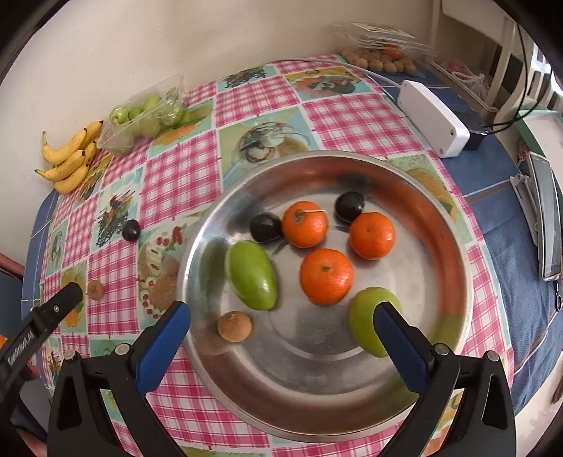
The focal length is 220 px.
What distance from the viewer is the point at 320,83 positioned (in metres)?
0.27

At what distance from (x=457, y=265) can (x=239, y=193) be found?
190 millimetres

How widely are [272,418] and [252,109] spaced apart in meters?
0.34

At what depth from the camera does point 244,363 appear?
15.2 centimetres

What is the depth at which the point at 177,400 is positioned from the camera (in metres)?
0.15

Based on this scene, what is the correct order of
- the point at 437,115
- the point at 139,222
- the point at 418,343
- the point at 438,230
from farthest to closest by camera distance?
the point at 139,222
the point at 437,115
the point at 438,230
the point at 418,343

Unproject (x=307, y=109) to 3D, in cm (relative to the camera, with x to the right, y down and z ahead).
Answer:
(3.5, -17.3, 24.4)

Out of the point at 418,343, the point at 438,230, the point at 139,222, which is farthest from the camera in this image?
the point at 139,222

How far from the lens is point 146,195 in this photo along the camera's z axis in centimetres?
24.3

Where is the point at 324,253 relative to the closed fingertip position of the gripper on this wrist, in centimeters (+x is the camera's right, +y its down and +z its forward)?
(2.9, -2.8, 1.6)

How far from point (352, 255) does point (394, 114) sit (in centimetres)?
20.9

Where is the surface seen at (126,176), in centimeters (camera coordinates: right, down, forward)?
(-24.7, -10.5, 26.9)

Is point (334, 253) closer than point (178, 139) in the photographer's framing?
Yes

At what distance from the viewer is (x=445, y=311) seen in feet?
0.41

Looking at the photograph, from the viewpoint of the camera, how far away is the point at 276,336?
0.522ft

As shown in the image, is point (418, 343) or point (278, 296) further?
point (278, 296)

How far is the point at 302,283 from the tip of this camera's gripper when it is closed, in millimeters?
24

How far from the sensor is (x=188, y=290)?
0.15 meters

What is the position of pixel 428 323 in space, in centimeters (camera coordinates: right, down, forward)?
(11.8, 6.6, 13.4)

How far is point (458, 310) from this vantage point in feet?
0.37

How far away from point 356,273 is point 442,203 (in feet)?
0.40

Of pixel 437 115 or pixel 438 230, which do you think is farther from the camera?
pixel 437 115

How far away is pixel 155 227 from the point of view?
0.22 meters

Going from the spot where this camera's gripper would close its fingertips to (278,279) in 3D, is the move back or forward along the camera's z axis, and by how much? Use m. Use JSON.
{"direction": "forward", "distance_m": 0.046}

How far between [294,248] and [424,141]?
0.21 metres

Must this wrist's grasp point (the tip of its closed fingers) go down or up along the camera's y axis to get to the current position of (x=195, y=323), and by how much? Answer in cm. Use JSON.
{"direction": "down", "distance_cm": 2.7}

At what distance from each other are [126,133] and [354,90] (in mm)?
363
